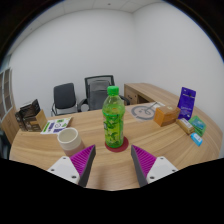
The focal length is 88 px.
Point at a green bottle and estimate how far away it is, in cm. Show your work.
Location: (114, 118)
Edges: (103, 116), (123, 116)
Size in pixels = 123 - 103 = 20 px
Actual size ≈ 5.2 cm
Depth = focal length · actual size / size in pixels = 88 · 5.2 / 20 = 22.9 cm
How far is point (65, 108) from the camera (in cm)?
123.4
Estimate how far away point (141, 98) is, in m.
0.977
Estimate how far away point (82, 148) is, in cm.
25.4
